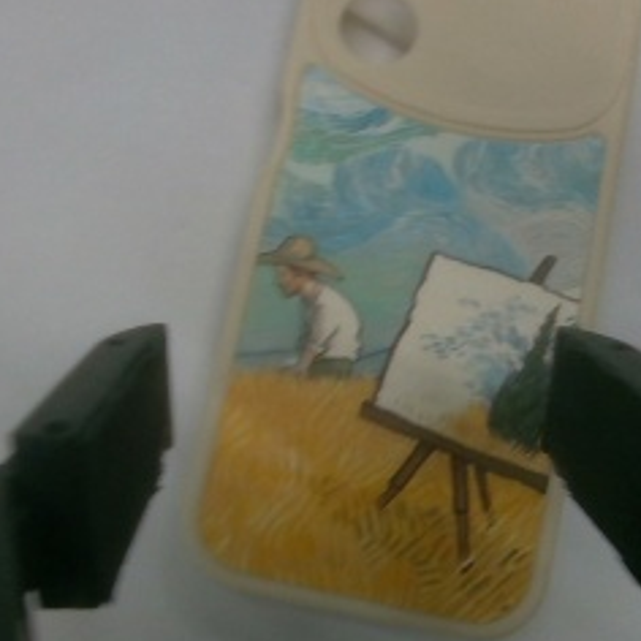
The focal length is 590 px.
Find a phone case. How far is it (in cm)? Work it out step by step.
Pixel: (378, 503)
Endpoints: (242, 260), (587, 320)
Span in pixels = √((587 - 242)² + (320 - 260)²) = 350 px
Actual span ≈ 7.8 cm
Distance from the camera = focal length · actual span / span in pixels = 590 · 7.8 / 350 = 13.1 cm
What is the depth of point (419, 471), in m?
0.125
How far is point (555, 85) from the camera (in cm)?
14.1
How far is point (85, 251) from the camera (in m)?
0.146
